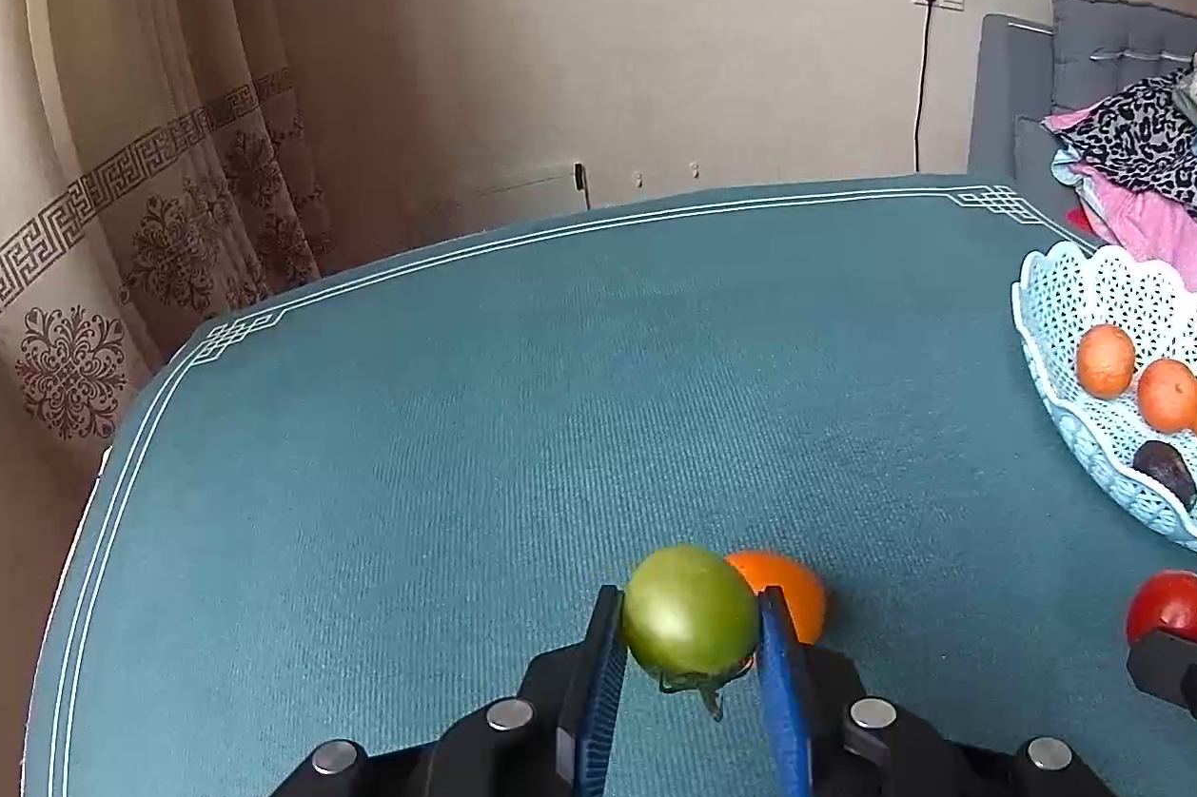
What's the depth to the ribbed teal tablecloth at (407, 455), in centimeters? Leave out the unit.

25.2

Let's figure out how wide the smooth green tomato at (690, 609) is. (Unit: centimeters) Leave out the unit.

2.8

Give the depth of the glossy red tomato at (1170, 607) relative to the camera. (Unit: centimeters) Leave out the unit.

11.0

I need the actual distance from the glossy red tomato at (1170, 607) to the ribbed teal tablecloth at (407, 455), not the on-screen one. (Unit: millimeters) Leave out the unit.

296

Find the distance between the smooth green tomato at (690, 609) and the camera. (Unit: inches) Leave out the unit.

4.2

